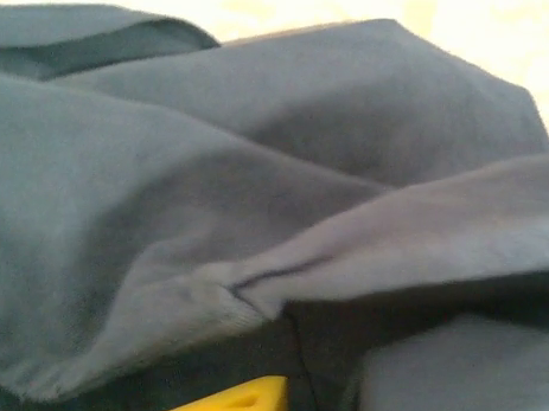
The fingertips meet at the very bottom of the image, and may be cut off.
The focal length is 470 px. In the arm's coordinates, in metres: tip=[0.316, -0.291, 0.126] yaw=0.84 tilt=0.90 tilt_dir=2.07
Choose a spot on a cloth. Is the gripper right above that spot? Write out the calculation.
Cloth: pixel (192, 218)
Spot straight below the gripper: (224, 406)
Offset right in the image: about -0.024 m
Offset up in the image: about 0.064 m
Image right, in the arm's axes = (cos(yaw), sin(yaw)) = (cos(0.84), sin(0.84)) = (0.667, 0.745)
Image up, in the arm's axes = (-sin(yaw), cos(yaw)) = (-0.745, 0.667)
Move = offset right * image right + offset up * image up = -0.024 * (0.667, 0.745) + 0.064 * (-0.745, 0.667) = (-0.064, 0.025) m
Goal = tip + move = (0.316, -0.291) + (-0.064, 0.025) = (0.252, -0.266) m
Distance to move = sqrt((-0.064)^2 + 0.025^2) = 0.069 m
Lined up (within 0.02 m)? 0.069 >= 0.02, so no
